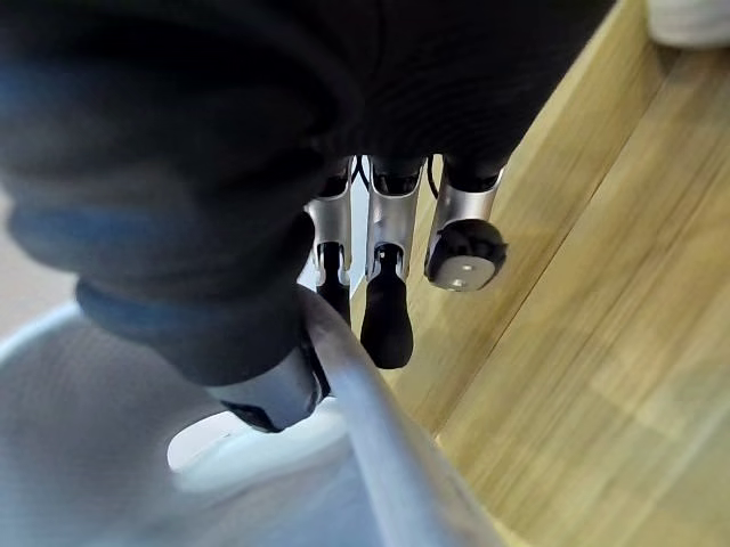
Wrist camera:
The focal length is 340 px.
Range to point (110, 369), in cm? 8.8 cm
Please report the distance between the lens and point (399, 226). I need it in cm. 12.7 cm
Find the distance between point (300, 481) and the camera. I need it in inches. 4.4 in
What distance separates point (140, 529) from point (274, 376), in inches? 3.2 in
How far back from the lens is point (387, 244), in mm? 130 mm
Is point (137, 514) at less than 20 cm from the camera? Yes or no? Yes
